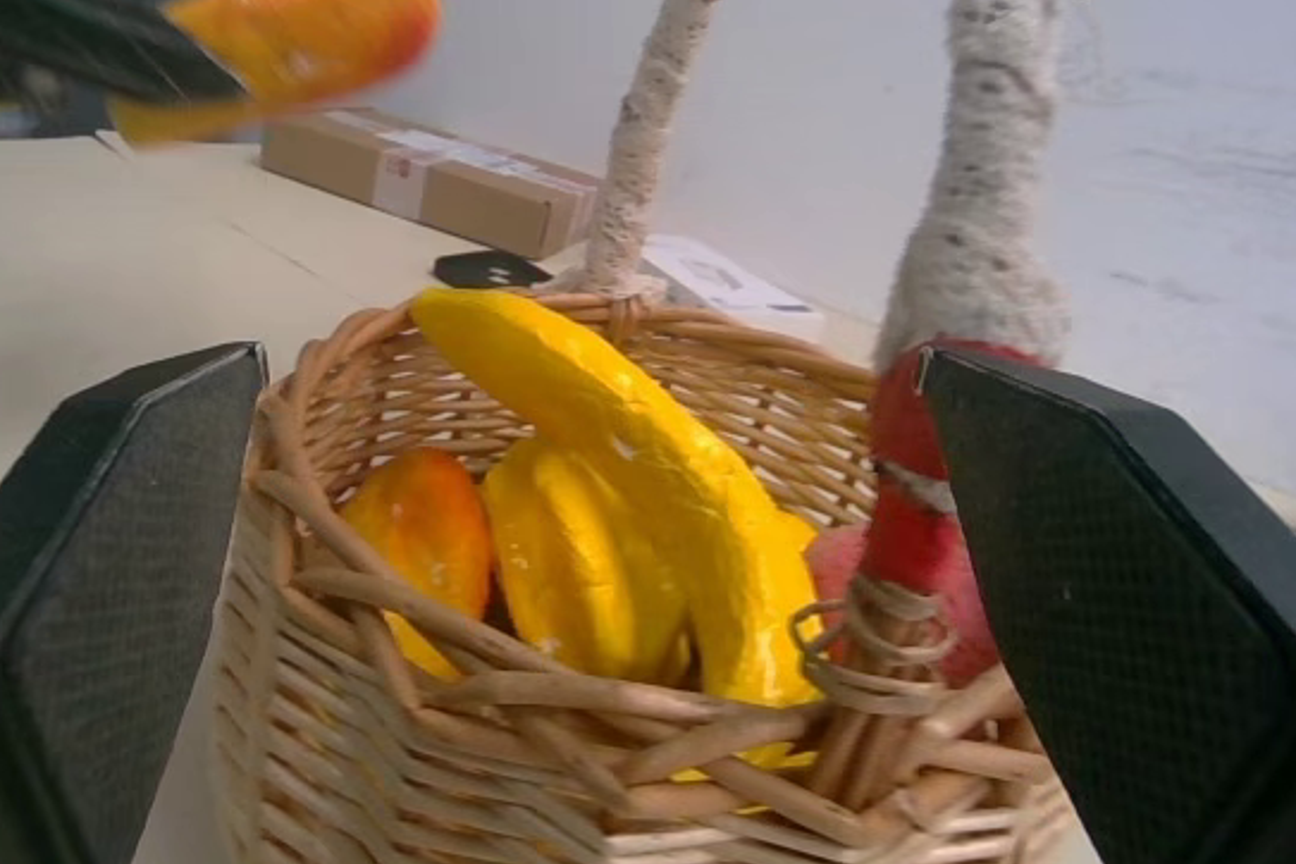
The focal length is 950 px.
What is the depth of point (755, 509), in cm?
23.3
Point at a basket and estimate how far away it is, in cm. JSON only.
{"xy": [519, 784], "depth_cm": 14.0}
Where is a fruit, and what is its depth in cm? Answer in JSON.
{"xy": [593, 595], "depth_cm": 25.1}
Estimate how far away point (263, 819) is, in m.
0.175
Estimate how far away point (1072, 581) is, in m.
0.074
